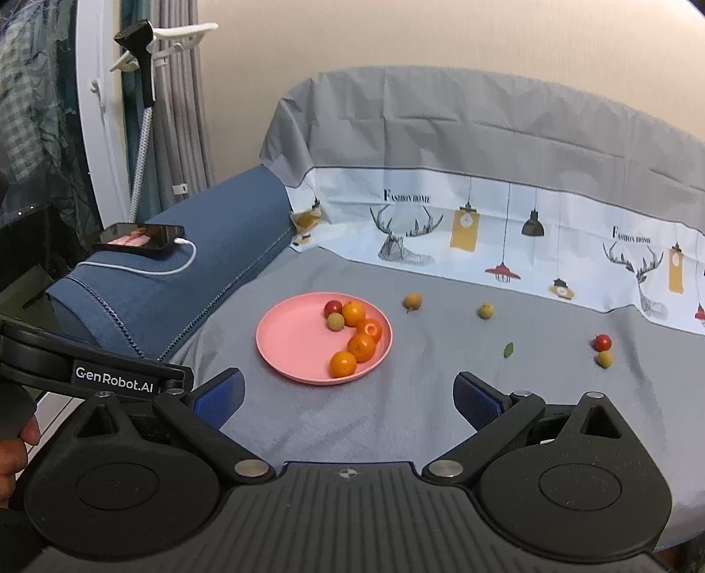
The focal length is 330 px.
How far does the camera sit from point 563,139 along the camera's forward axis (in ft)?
2.010

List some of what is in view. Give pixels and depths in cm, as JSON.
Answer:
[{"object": "green leaf", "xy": [508, 349], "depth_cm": 47.2}, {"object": "phone", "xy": [139, 238], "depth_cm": 42.2}, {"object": "pink plate", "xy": [291, 344], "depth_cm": 48.5}, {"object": "red cherry tomato", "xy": [333, 307], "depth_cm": 53.1}, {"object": "blue armrest", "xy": [176, 282], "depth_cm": 42.8}]

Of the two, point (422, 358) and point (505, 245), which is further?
point (505, 245)

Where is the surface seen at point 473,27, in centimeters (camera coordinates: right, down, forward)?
(33.3, -71.9, 62.4)

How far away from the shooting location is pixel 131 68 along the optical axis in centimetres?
63.1

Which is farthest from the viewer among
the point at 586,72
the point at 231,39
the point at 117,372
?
the point at 231,39

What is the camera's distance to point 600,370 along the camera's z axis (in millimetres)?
411

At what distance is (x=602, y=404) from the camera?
71mm

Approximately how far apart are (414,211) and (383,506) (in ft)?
2.535

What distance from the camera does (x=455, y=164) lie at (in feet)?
2.322

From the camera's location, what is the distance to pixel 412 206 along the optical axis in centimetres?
76.8

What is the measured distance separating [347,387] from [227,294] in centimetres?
28.3

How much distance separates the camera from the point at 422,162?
73.1 centimetres

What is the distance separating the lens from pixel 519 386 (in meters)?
0.409

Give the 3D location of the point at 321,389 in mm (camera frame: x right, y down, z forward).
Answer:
(-36, 123, 417)

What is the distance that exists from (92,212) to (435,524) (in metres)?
2.280

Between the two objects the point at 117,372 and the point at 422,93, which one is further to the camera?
the point at 422,93

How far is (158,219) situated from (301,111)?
469 millimetres
